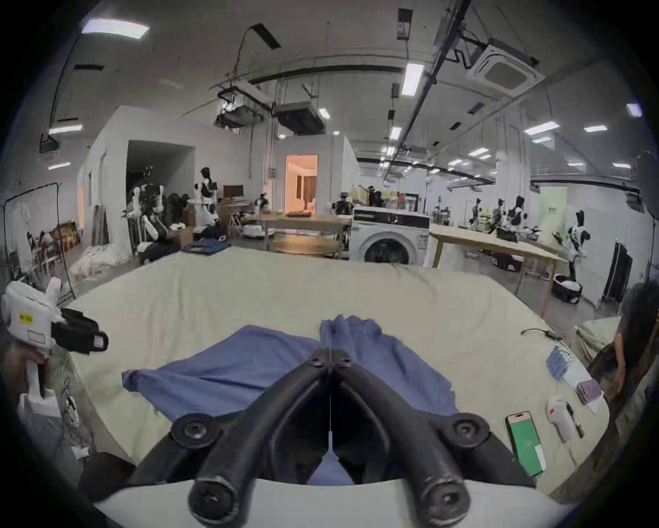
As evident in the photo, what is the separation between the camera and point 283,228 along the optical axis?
1648mm

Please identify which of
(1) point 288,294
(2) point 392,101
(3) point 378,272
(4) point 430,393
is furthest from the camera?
(2) point 392,101

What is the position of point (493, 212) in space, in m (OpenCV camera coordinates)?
(4.385, -1.363, 3.883)

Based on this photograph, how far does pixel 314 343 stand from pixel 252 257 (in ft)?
2.559

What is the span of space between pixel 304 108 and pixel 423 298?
544.5cm

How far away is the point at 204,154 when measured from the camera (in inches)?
153.59

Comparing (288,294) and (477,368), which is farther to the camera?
(288,294)

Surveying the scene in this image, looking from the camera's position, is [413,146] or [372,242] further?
[413,146]

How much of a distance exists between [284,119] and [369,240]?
5.116 metres

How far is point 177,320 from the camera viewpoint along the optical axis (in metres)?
0.441

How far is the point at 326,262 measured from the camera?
3.380ft

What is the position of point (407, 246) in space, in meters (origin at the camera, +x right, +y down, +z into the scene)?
(0.586, -0.127, 1.381)

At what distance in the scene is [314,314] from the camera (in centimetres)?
56.1

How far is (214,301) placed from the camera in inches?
22.51

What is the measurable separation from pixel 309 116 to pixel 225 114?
2.430 meters

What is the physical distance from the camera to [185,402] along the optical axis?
223mm

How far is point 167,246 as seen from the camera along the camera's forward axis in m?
2.196

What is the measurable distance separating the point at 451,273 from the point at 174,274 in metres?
1.397

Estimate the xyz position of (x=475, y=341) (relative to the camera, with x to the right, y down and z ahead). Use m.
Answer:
(0.417, 0.222, 0.428)

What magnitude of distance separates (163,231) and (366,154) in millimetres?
7931

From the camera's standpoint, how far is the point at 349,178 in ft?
22.636

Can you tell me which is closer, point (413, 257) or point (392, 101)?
point (413, 257)

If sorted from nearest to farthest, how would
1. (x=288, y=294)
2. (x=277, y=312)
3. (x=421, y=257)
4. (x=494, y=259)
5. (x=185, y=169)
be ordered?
1. (x=277, y=312)
2. (x=288, y=294)
3. (x=421, y=257)
4. (x=494, y=259)
5. (x=185, y=169)
